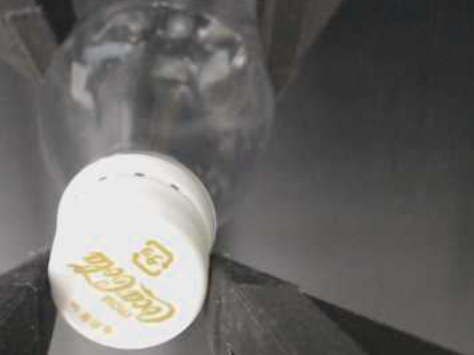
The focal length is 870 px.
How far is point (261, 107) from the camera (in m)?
0.23
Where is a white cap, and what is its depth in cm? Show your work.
Pixel: (131, 263)
Opposite edges: (120, 349), (141, 153)
Apparent size = √((141 − 120)² + (349 − 153)²) = 197 px
True size ≈ 3.9 cm
Distance from the camera = focal length × true size / apparent size = 870 × 3.9 / 197 = 17.2 cm
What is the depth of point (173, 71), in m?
0.21
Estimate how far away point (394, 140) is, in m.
0.36
